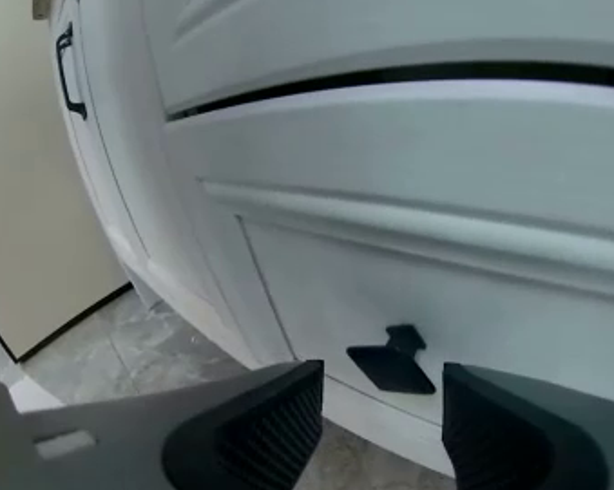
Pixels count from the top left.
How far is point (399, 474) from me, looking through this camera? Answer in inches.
11.8 inches

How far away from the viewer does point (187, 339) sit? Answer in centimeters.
62.8 centimeters

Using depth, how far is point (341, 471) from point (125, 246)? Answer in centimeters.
50.5 centimeters

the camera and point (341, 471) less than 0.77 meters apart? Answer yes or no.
yes

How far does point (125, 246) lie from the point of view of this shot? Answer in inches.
19.0 inches

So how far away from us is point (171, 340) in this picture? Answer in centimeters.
63.5 centimeters

